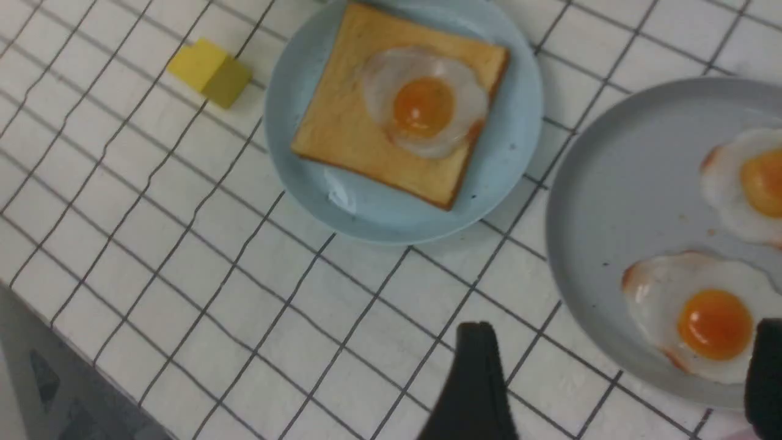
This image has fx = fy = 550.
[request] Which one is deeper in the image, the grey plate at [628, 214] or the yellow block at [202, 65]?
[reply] the yellow block
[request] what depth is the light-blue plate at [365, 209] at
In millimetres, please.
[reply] approx. 374 millimetres
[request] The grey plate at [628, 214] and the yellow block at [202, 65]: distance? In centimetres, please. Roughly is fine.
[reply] approx. 30 centimetres
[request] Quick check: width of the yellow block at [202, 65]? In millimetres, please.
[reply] approx. 34 millimetres
